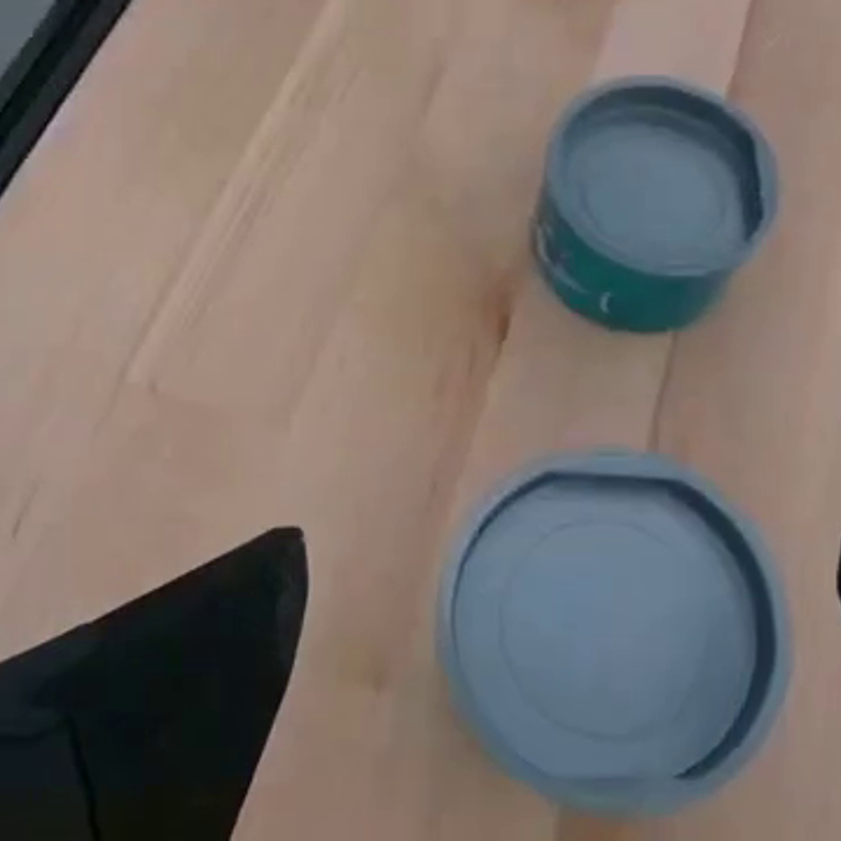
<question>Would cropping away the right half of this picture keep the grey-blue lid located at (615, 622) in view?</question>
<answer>No.</answer>
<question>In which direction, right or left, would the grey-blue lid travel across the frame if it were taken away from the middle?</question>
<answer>Right.</answer>
